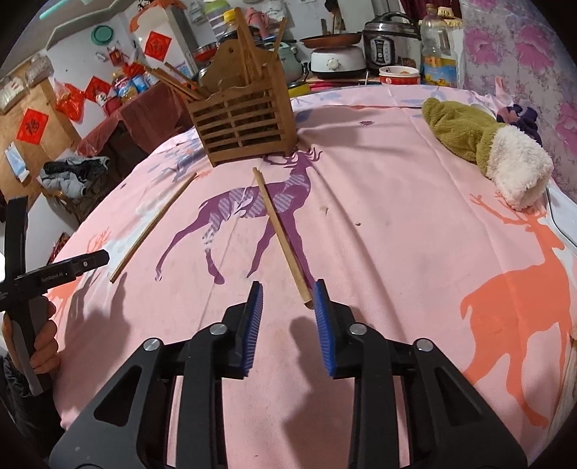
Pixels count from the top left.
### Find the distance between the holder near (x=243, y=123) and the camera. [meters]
0.286 meters.

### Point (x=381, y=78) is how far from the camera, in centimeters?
46.5 centimeters.

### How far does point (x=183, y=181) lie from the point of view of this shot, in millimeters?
334 millimeters.

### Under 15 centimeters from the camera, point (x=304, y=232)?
No.

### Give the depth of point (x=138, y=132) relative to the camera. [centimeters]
134.0 centimeters.

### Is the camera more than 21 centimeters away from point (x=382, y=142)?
Yes.

